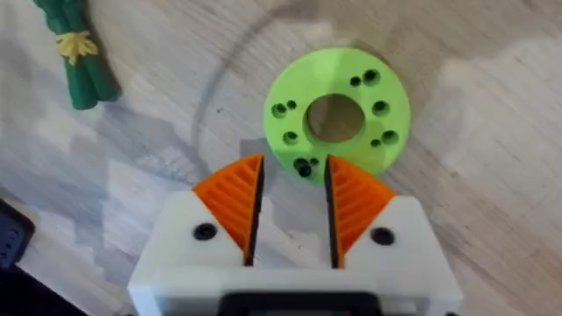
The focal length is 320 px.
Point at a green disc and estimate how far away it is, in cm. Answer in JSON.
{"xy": [344, 71], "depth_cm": 18.3}
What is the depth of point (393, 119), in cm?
18.8
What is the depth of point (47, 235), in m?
0.306
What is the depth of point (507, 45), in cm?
18.1
